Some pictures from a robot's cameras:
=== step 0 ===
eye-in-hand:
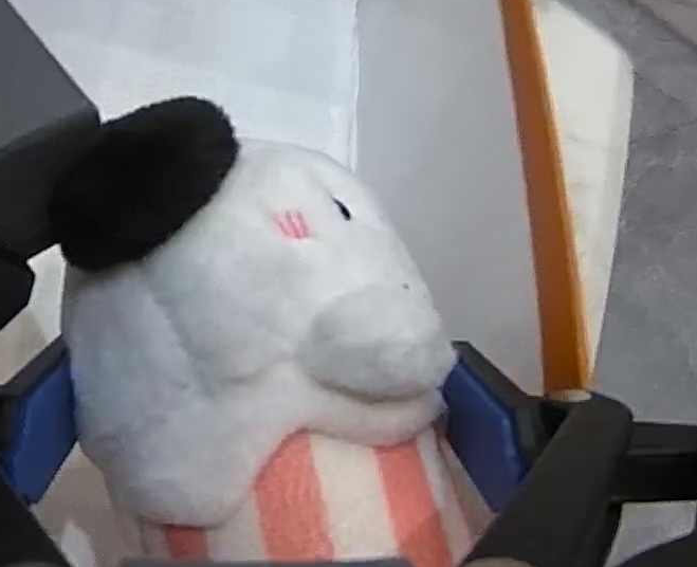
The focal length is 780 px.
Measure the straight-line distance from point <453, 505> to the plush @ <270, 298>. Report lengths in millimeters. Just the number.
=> 43
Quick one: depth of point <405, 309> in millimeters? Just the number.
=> 117
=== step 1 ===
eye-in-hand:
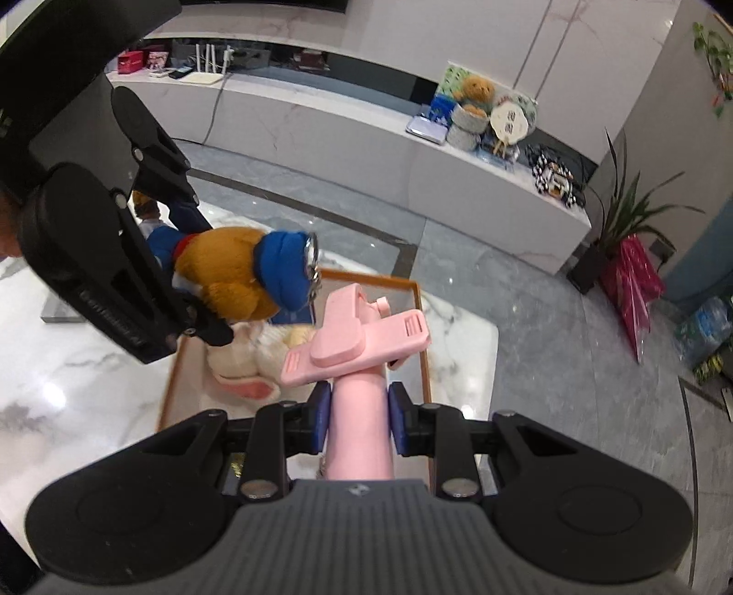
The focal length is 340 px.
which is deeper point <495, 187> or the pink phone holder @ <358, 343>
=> point <495, 187>
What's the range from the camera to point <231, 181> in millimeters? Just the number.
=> 1242
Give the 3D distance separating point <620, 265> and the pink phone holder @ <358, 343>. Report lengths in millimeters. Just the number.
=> 1578
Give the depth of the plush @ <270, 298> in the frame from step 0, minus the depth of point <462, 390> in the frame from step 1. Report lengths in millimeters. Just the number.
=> -300
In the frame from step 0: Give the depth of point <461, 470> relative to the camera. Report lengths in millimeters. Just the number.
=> 122
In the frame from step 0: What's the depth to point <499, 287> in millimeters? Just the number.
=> 194
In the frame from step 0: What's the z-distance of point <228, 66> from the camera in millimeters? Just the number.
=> 299
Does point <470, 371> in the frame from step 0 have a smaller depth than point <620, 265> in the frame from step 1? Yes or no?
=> yes
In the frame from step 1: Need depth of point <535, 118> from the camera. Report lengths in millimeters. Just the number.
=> 1089
